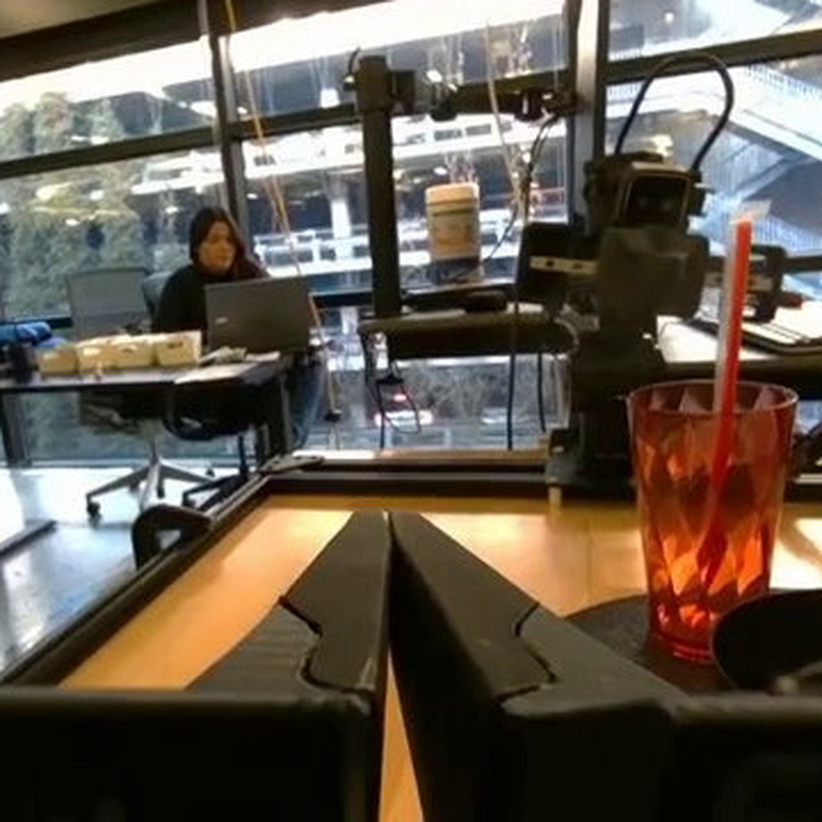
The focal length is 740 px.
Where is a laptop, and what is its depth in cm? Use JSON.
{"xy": [259, 309], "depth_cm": 248.4}
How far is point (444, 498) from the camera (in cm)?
78.2
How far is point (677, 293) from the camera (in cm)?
50.5
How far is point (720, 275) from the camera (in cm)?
52.5
